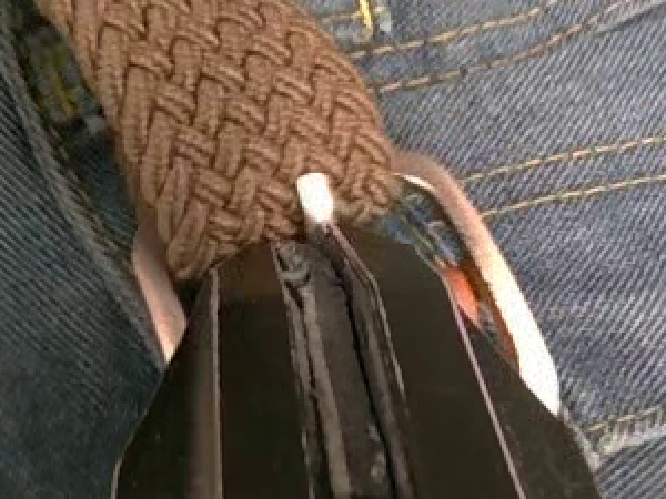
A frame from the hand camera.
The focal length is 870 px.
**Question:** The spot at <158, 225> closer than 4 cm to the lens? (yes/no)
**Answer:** No

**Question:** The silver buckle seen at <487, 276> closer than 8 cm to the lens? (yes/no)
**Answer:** No

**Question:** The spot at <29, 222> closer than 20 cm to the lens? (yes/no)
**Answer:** Yes

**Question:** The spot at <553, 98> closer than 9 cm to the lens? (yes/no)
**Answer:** No

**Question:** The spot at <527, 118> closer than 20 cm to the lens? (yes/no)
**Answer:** Yes

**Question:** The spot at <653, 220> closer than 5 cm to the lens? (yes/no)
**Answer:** No

